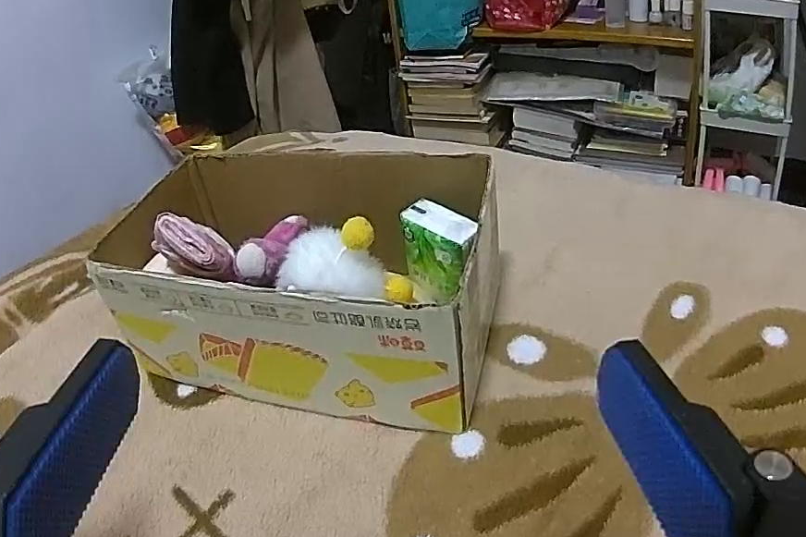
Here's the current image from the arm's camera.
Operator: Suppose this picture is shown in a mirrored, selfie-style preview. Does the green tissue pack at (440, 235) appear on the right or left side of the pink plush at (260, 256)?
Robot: Left
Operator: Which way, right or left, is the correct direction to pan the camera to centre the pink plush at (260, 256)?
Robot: Left
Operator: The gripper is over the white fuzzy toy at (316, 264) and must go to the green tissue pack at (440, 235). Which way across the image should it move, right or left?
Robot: Right
